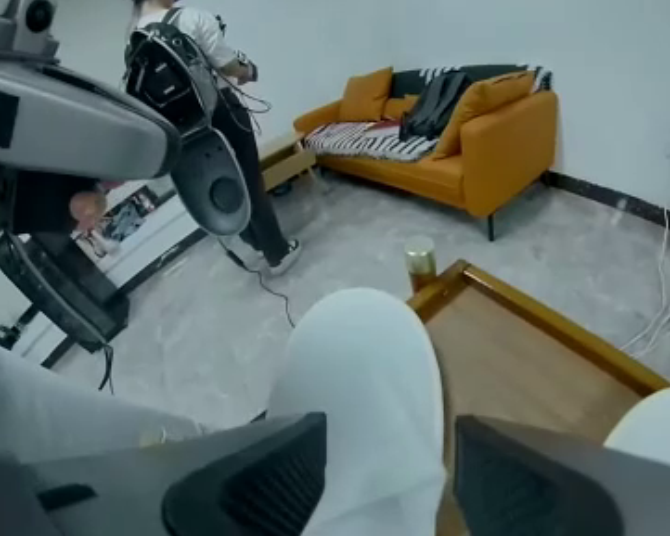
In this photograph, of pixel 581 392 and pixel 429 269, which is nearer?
pixel 581 392

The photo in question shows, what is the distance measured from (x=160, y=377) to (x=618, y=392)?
1.745 meters

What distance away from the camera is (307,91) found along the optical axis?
2226 millimetres

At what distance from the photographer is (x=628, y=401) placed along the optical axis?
0.332 feet

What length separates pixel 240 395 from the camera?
1.077 m

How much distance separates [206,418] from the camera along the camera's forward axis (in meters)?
1.059

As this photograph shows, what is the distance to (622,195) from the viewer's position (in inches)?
35.57

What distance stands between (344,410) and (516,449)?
106 millimetres

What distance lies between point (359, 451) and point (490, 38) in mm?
1756

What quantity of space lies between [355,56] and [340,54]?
0.209 metres

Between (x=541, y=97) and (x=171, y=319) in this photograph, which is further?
(x=171, y=319)

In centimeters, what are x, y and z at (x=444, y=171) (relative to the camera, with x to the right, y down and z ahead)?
(44.4, -41.0, 107.2)

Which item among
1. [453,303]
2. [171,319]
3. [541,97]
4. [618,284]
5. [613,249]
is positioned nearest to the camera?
[453,303]

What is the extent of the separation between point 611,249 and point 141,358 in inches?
99.47

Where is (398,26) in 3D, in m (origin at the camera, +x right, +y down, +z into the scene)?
(0.341, -1.582, 1.482)

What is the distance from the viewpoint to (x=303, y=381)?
16.6cm

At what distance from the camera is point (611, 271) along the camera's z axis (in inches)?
30.22

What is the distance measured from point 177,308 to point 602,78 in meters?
2.626

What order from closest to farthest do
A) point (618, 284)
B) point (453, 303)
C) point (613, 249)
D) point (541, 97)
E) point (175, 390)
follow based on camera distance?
point (453, 303) → point (618, 284) → point (613, 249) → point (541, 97) → point (175, 390)

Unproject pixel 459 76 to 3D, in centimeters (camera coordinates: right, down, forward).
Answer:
(62.5, -104.8, 125.0)

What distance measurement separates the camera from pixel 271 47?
77.49 inches

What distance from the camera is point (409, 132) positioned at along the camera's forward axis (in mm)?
1340

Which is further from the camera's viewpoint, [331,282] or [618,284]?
[331,282]
